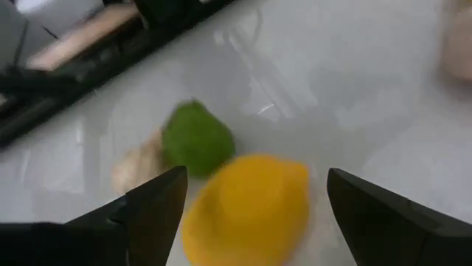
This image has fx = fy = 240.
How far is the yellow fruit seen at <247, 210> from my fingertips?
1.7 centimetres
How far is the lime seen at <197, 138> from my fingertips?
4.6 centimetres
